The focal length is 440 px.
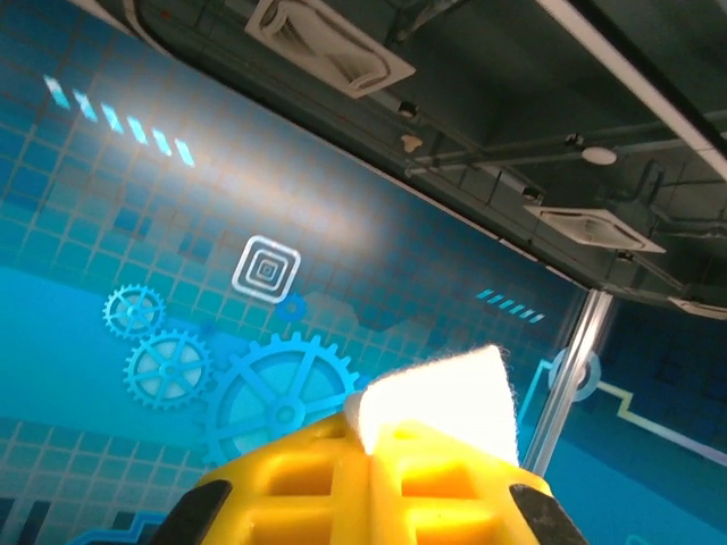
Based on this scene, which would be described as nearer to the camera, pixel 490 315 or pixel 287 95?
pixel 490 315

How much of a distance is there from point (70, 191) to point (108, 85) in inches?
5.72

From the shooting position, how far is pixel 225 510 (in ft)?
0.19

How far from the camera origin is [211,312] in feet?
2.19

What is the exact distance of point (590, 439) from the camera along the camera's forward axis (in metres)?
0.92

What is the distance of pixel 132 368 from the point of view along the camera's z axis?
0.63 metres

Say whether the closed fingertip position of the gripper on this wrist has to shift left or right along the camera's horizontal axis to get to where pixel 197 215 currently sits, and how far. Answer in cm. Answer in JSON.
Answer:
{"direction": "left", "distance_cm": 24.2}

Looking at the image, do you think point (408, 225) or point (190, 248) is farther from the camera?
point (408, 225)

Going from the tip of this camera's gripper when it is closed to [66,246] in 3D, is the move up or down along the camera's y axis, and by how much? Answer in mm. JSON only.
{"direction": "up", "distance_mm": 67}

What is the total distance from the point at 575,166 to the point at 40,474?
4.19 metres

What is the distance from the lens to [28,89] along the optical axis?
53.3 cm

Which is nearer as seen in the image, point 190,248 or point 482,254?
point 190,248

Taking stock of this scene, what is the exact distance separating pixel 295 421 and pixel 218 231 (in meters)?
0.35

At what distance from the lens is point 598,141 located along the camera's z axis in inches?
125.20

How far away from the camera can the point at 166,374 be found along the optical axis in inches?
25.71

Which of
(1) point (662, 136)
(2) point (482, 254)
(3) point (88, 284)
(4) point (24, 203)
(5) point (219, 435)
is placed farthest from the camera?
(1) point (662, 136)

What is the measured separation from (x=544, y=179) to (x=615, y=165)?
688 millimetres

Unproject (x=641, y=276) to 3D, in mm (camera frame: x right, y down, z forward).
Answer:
(3162, 52, 4988)

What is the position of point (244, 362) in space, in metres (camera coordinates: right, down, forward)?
(-0.188, 0.144, 0.702)

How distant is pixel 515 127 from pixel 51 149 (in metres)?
3.92

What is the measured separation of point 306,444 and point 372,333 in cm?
72.2

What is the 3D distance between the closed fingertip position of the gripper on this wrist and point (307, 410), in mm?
705

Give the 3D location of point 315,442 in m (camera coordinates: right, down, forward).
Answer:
(-0.008, 0.029, 0.075)

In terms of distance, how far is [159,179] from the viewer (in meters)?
0.61

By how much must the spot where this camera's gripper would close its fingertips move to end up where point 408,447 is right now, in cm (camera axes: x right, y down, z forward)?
(0.6, -0.5, -2.0)

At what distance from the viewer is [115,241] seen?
23.59 inches

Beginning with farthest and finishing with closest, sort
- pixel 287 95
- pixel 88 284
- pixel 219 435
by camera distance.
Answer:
pixel 287 95, pixel 219 435, pixel 88 284
